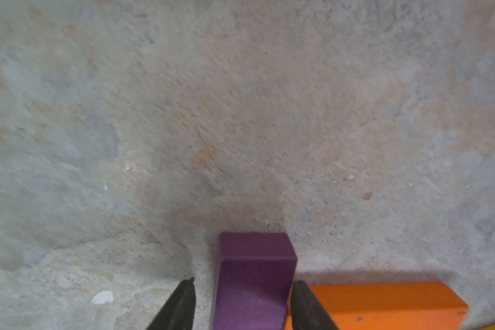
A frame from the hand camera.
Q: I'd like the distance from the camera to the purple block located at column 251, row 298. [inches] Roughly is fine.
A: About 3 inches from the camera.
